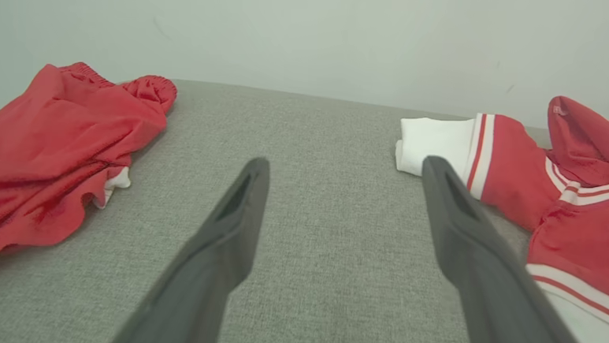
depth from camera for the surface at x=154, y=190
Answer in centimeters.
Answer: About 28.8cm.
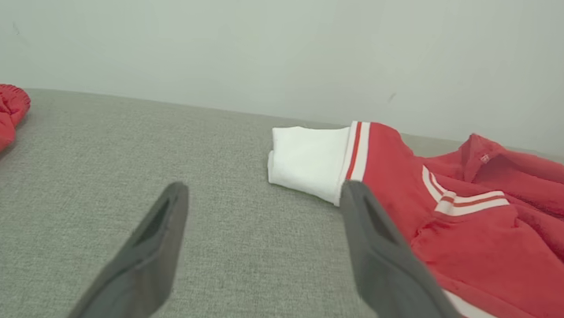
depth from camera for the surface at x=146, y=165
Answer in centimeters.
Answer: About 30.4cm.
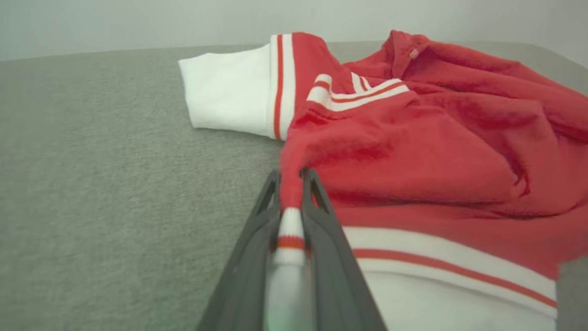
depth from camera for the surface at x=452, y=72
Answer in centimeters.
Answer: About 20.4cm.
